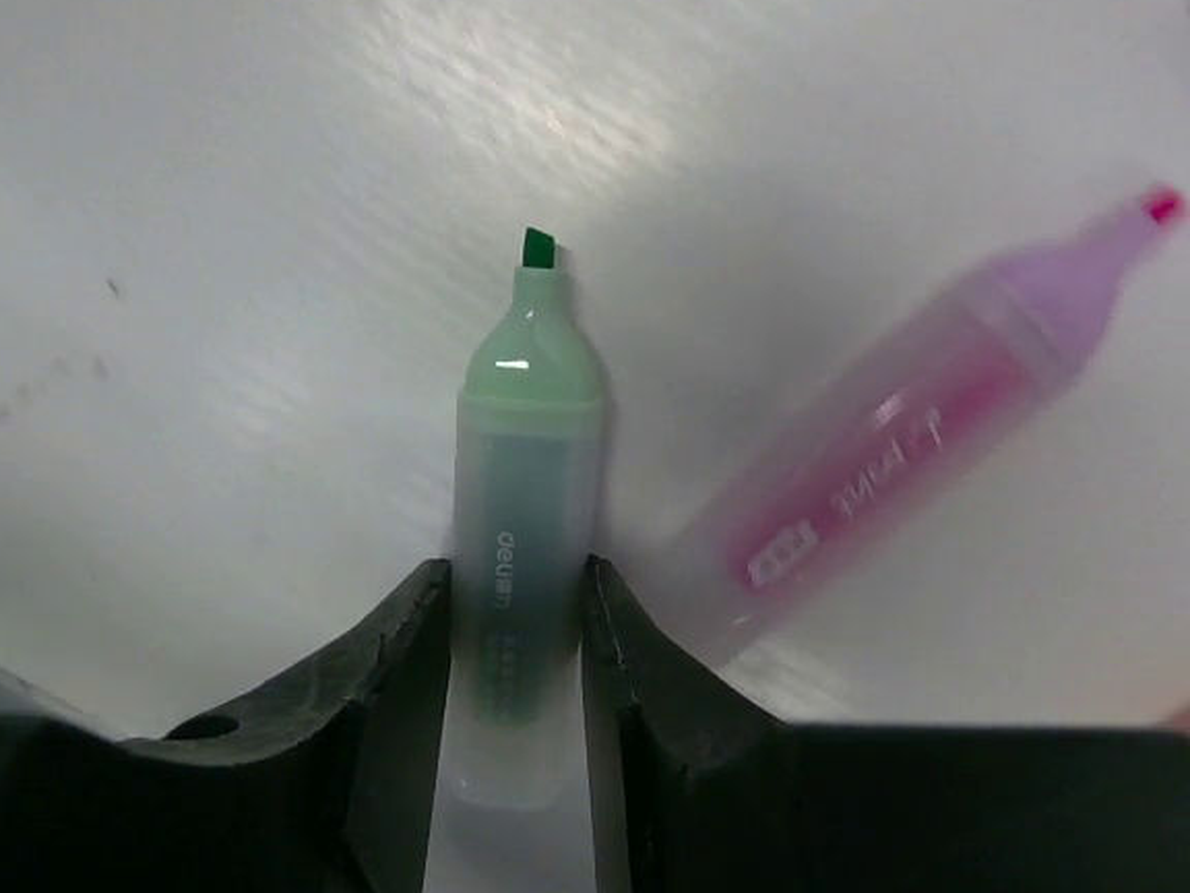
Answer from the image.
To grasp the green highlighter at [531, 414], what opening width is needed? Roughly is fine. 24 mm
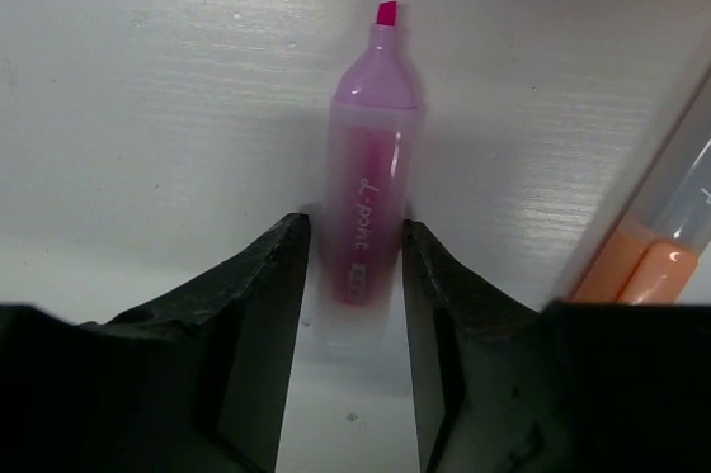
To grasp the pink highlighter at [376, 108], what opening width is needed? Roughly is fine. 23 mm
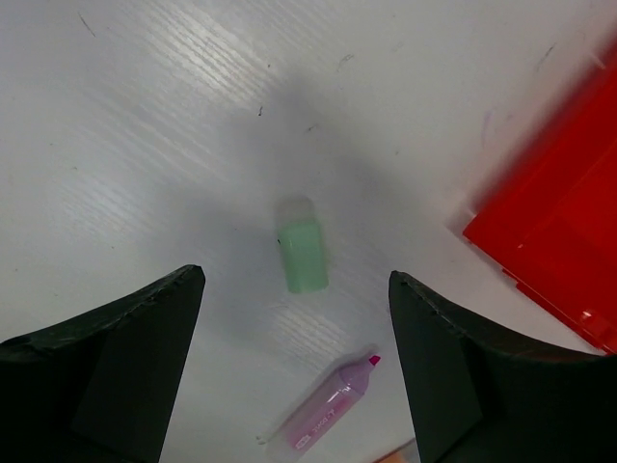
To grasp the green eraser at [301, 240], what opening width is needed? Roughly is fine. 23 mm
